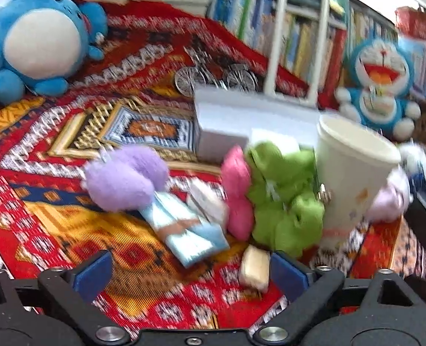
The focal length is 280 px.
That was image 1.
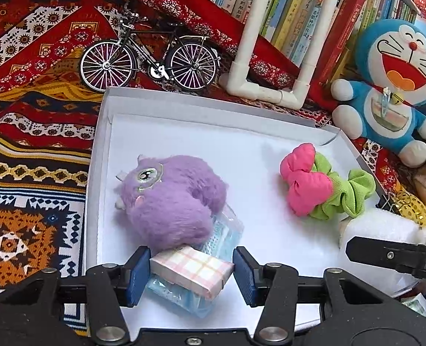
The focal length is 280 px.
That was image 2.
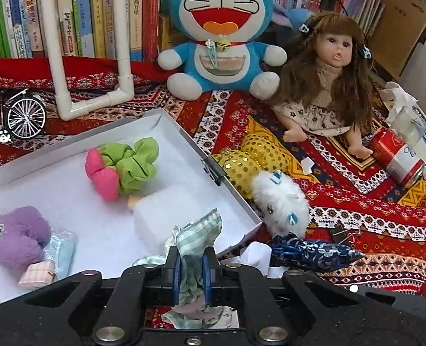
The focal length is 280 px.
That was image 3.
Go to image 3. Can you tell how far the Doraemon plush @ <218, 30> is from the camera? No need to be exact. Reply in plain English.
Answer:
I'd say 41 cm.
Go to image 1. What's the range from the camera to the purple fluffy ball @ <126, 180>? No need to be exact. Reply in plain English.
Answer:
Its depth is about 20 cm.
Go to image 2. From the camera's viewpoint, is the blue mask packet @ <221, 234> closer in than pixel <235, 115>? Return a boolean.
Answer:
True
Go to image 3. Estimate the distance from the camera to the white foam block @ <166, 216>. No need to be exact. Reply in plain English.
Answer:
Around 26 cm.
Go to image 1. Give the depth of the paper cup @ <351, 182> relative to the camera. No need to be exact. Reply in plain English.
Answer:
Close to 19 cm.
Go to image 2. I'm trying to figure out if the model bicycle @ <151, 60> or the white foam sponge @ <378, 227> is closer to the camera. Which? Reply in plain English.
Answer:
Should be the white foam sponge.
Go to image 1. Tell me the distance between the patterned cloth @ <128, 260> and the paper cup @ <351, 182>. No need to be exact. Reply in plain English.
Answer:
approx 17 cm
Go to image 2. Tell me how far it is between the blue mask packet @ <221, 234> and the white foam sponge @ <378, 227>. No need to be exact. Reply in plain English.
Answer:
Estimated: 13 cm.
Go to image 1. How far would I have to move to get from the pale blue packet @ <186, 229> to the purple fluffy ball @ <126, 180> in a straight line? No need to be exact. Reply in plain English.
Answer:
Just about 6 cm.
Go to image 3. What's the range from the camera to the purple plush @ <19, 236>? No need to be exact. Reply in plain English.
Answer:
Its depth is about 23 cm.
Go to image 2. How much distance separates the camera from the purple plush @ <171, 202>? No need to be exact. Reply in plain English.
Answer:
It's about 16 cm away.
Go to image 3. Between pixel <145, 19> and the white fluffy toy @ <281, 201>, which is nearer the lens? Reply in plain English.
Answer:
The nearer one is the white fluffy toy @ <281, 201>.
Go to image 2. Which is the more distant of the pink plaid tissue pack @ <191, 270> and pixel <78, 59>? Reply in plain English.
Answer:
pixel <78, 59>
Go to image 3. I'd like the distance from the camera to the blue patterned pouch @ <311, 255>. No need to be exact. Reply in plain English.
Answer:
26 cm or so.
